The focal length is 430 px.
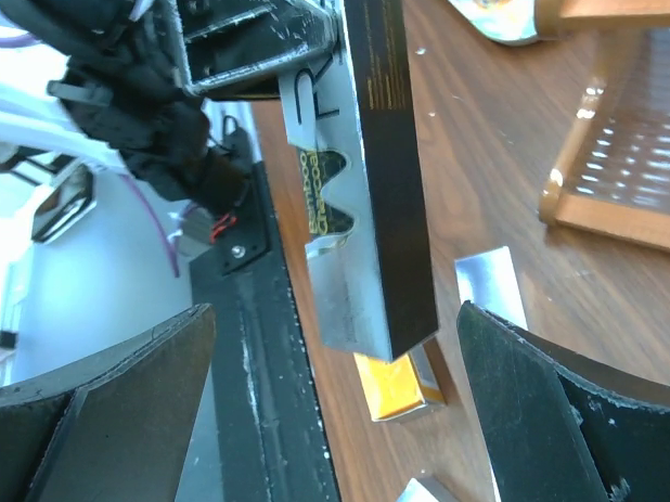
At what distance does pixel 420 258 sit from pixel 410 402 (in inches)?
4.76

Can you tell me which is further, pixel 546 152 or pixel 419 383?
pixel 546 152

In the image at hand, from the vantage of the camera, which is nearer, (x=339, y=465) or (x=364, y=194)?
(x=364, y=194)

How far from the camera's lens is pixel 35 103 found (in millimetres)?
356

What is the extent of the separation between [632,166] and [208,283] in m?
0.41

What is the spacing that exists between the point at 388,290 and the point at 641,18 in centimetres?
15.2

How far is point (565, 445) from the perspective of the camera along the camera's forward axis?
7.8 cm

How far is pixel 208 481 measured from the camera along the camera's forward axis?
1.254 ft

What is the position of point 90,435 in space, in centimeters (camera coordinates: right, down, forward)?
(-4.4, 3.3, 7.5)

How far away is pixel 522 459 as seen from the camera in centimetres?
9.6

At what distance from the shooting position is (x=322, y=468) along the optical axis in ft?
1.10

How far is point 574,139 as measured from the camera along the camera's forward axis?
11.30 inches

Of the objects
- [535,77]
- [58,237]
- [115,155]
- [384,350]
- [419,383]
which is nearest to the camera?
[384,350]

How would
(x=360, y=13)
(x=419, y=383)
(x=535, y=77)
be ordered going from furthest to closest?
(x=535, y=77)
(x=419, y=383)
(x=360, y=13)

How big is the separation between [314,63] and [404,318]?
11.6cm

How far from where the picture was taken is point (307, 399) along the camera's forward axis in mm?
366

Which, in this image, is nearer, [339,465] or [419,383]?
[419,383]

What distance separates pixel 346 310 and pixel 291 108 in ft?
0.31

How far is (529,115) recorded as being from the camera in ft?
1.17

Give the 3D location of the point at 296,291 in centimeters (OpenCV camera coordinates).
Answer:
(-3.8, 3.9, 41.9)

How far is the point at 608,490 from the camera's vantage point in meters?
0.07

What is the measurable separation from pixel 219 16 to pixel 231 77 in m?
0.03

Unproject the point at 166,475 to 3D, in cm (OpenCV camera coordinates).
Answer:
(-4.3, 5.7, 10.7)
